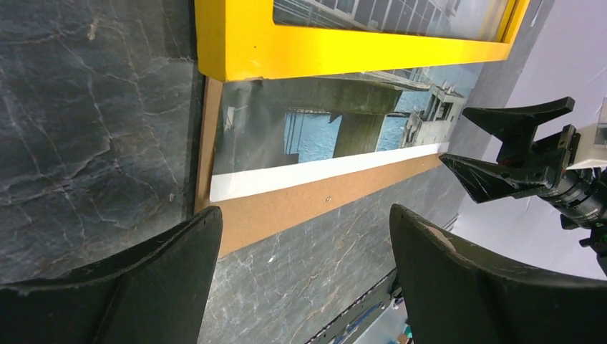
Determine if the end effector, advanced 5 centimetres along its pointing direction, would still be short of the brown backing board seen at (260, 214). Nope
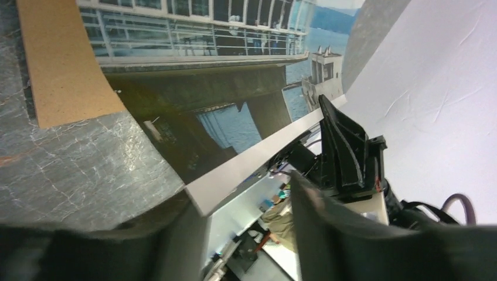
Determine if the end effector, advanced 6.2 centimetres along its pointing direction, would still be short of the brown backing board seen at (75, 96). Nope
